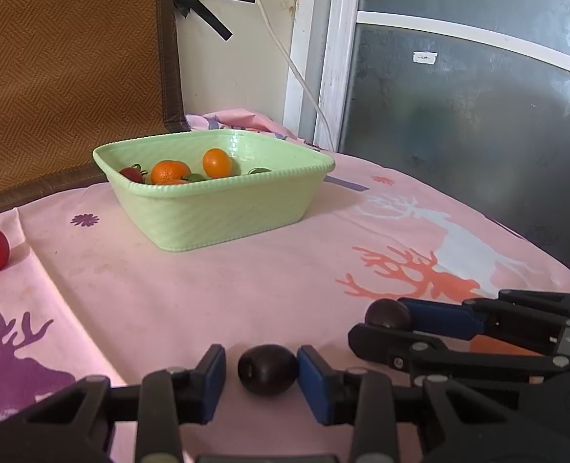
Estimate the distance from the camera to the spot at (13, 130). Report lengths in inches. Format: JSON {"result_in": 13.4}
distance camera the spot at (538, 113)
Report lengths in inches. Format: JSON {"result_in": 15.8}
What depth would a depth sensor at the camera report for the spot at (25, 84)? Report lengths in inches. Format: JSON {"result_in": 13.0}
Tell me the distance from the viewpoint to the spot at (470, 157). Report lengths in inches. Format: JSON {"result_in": 20.0}
